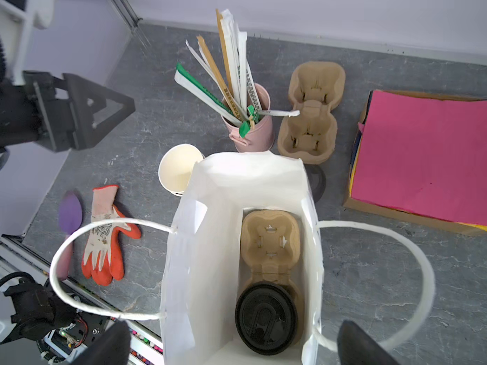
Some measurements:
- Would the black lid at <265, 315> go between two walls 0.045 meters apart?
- No
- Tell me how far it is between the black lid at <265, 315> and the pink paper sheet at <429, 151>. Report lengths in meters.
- Around 0.374 meters.
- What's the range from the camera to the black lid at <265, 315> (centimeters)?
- About 33.0 centimeters from the camera.
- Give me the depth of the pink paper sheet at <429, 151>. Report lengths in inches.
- About 15.8 inches.
